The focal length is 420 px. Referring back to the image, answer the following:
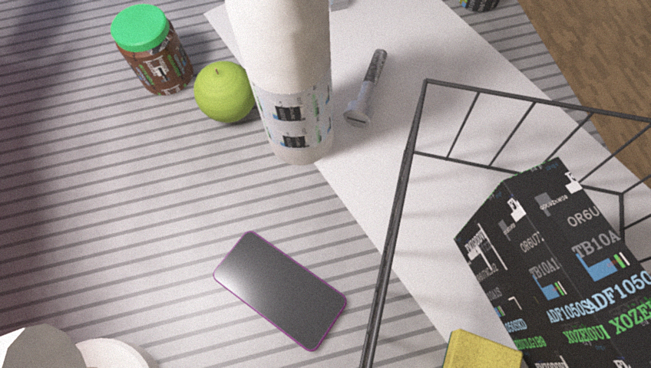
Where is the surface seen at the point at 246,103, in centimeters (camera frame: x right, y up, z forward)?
(-10.3, 10.5, 53.8)

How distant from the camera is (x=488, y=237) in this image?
1.338ft

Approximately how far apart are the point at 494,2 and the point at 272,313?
55.1cm

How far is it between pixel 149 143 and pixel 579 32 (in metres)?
1.762

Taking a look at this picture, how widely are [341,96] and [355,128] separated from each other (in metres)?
0.057

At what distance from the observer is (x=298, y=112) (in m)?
0.436

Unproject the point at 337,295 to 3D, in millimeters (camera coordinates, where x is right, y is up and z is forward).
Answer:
(13, -126, 470)

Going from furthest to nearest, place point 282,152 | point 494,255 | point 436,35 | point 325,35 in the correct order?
point 436,35
point 282,152
point 494,255
point 325,35

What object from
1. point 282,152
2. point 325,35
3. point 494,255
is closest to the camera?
point 325,35

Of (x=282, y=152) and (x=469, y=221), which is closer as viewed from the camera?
(x=469, y=221)

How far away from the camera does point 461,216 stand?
0.510 meters

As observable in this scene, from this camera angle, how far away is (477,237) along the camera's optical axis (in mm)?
431

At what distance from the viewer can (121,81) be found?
61.8 centimetres

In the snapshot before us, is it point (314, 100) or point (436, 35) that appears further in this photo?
point (436, 35)

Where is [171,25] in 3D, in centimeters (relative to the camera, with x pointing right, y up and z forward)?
(-20.1, 20.7, 54.4)

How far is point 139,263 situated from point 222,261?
10.4 centimetres

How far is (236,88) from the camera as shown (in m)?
0.523

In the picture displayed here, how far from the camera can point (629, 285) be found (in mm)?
306

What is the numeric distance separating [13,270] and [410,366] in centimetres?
48.2

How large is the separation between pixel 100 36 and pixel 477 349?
68.9 centimetres

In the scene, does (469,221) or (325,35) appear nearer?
(325,35)

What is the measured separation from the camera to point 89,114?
0.596 metres

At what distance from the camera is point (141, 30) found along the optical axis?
517 mm
